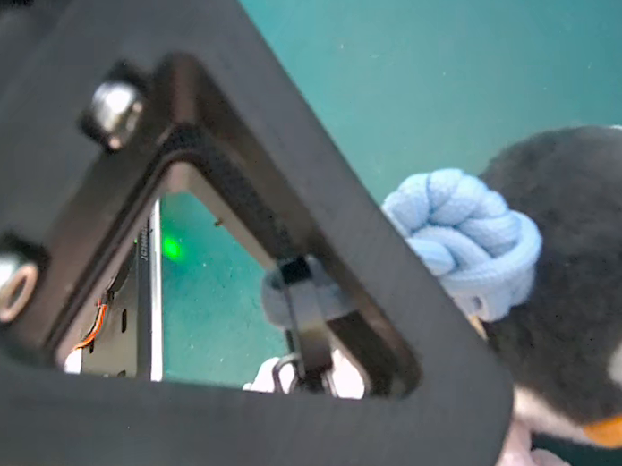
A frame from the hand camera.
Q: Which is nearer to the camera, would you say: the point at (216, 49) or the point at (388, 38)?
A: the point at (216, 49)
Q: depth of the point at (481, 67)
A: approximately 0.274m
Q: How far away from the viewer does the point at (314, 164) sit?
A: approximately 0.070m
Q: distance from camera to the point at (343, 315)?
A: approximately 0.074m
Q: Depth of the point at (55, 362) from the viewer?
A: approximately 0.068m
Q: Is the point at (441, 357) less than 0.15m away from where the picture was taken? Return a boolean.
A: true
